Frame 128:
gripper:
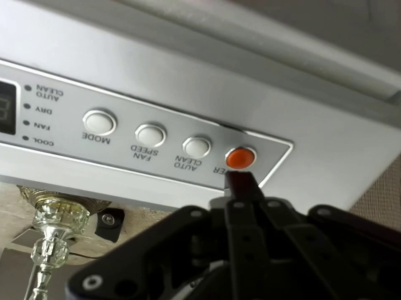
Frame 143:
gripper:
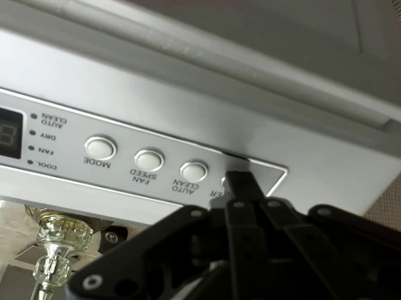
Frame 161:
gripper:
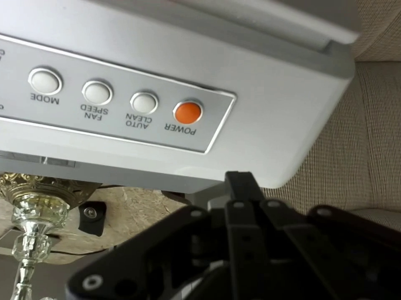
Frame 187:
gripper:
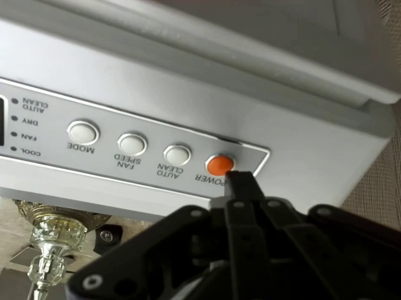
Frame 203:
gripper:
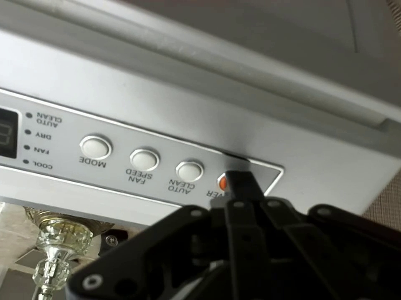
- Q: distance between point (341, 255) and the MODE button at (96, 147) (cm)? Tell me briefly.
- Straight-line distance, point (341, 255) to the MODE button at (96, 147): 11.6 centimetres.
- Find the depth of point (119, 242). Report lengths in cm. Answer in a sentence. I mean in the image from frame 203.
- The distance between the camera and point (119, 242) comes out to 77.1 centimetres.
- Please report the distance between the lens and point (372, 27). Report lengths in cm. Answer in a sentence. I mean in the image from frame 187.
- The distance between the lens and point (372, 27) is 19.6 centimetres.
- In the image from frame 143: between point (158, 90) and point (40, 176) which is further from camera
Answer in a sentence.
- As for point (158, 90) and point (40, 176), the farther away is point (40, 176).
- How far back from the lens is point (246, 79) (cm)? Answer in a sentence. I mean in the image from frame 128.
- Along the camera's viewing axis, point (246, 79) is 14.0 centimetres out.
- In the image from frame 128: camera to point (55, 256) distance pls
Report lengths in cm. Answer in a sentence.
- Point (55, 256) lies at roughly 58.7 centimetres from the camera.
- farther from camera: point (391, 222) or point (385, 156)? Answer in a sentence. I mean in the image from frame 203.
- Of point (391, 222) and point (385, 156), the more remote from the camera is point (391, 222).
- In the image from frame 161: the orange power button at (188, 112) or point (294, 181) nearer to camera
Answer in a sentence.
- In the comparison between the orange power button at (188, 112) and point (294, 181), the closer to the camera is the orange power button at (188, 112).
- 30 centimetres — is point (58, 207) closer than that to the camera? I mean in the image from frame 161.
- No
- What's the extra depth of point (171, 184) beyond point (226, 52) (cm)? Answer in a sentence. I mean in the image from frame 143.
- The additional distance from the camera to point (171, 184), beyond point (226, 52), is 3.5 centimetres.
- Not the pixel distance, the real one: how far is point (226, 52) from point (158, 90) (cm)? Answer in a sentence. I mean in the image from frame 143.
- Measured in 3D, the distance from point (226, 52) to point (158, 90) is 3.5 centimetres.
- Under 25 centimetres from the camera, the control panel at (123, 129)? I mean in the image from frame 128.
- Yes
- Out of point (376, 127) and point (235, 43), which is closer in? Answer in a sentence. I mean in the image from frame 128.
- From the camera's viewpoint, the closer of point (376, 127) and point (235, 43) is point (235, 43).
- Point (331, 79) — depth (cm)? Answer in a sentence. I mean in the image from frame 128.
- From where the picture was taken, point (331, 79) is about 16.1 centimetres away.
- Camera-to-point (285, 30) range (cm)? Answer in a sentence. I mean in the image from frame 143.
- The image puts point (285, 30) at a depth of 15.9 centimetres.
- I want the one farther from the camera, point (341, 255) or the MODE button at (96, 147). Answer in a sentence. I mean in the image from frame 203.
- Comparing point (341, 255) with the MODE button at (96, 147), the object at greater depth is the MODE button at (96, 147).
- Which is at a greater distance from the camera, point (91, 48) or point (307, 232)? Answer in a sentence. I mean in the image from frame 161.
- Checking point (91, 48) against point (307, 232), the farther from the camera turns out to be point (91, 48).
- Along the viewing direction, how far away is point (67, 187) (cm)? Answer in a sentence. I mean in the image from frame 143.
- From where the picture was taken, point (67, 187) is about 16.9 centimetres away.
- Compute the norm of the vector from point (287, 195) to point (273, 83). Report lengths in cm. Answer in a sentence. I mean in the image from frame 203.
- The distance separating point (287, 195) and point (273, 83) is roughly 7.0 centimetres.
